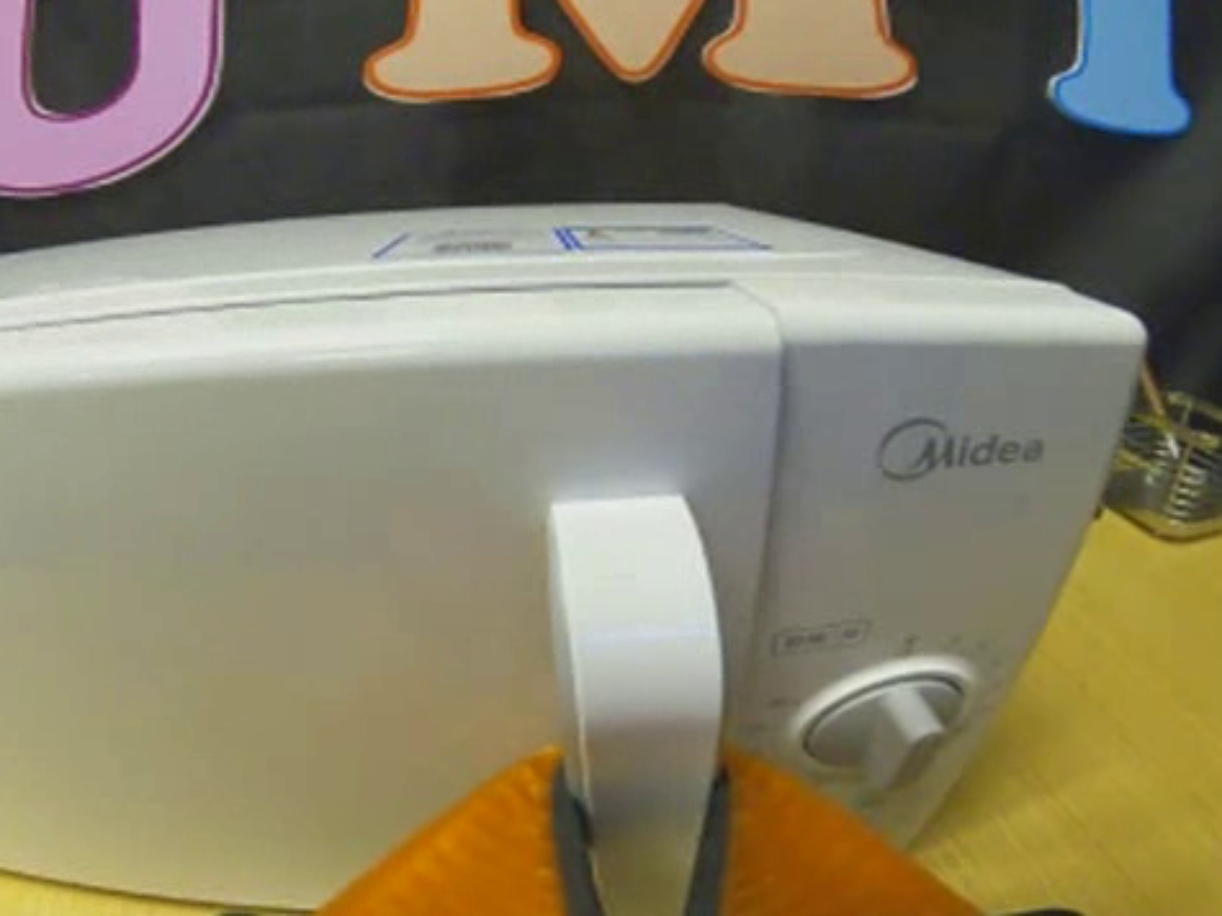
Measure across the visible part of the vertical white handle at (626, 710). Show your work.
Physical span ≈ 2.3 cm
Opposite edges: (568, 718), (724, 698)
Apparent span = sqrt((724 - 568)^2 + (718 - 698)^2) = 157 px
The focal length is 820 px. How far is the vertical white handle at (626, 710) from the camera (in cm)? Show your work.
Depth = focal length * physical span / apparent span = 820 * 2.3 / 157 = 12.0 cm
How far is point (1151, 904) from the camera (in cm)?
22.1
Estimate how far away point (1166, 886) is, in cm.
22.8
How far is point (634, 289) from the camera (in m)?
0.14
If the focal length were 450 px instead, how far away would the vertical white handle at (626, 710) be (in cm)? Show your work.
Depth = focal length * physical span / apparent span = 450 * 2.3 / 157 = 6.6 cm
